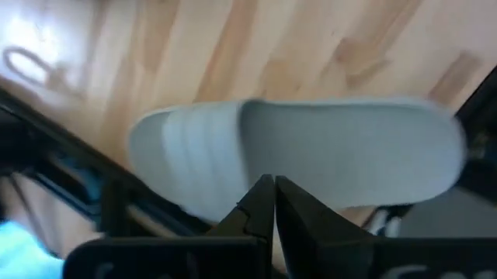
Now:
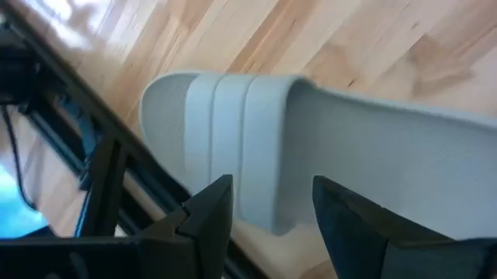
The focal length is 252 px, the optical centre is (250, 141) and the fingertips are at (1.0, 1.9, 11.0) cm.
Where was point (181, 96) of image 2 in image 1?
[161, 131]
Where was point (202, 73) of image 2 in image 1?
[173, 109]
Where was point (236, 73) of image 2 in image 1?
[201, 100]
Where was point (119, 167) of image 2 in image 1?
[123, 204]
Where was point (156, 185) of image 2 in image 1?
[159, 212]
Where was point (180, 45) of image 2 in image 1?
[150, 87]
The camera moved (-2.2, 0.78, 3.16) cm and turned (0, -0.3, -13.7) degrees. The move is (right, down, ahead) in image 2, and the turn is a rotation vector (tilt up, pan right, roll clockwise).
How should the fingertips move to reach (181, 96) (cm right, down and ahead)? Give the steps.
Match in image 1: (161, 131)
Lens distortion: small
Corrected for the turn = (161, 131) rotated by (0, 0.3, 13.7) degrees = (167, 110)
Disparity in x = 167 - 181 = -14 px
Pixels from centre = 167 - 250 = -83 px
Depth = (focal length · move right - pixels from centre · move ahead) / disparity = (252 · (-2.2) - (-83) · 3.16) / (-14) = (-554.4 - (-262.28)) / (-14) = -292.12 / (-14) = 20.9 cm
Right of the camera = (x - centre x) · depth / focal length = (181 - 250) · 20.9 / 252 = -5.7 cm
Down from the camera = (y - centre y) · depth / focal length = (96 - 141) · 20.9 / 252 = -3.7 cm
From the fingertips = (right, down, depth) - fingertips = (-5.7, -3.7, 20.9) - (1.0, 1.9, 11.0) = (-6.7, -5.6, 9.9) cm
If I closed now, would that point be between the fingertips? no
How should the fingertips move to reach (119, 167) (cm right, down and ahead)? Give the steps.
Match in image 1: (123, 204)
Lens distortion: small
Corrected for the turn = (123, 204) rotated by (0, 0.3, 13.7) degrees = (113, 172)
Disparity in x = 113 - 119 = -6 px, too small to triangulate
Estimated depth ≈ 22.3 cm
Right of the camera = (x - centre x) · depth / focal length = (119 - 250) · 22.3 / 252 = -11.6 cm
Down from the camera = (y - centre y) · depth / focal length = (167 - 141) · 22.3 / 252 = 2.3 cm
From the fingertips = (right, down, depth) - fingertips = (-11.6, 2.3, 22.3) - (1.0, 1.9, 11.0) = (-12.6, 0.4, 11.3) cm
If I closed now, would that point be between the fingertips? no
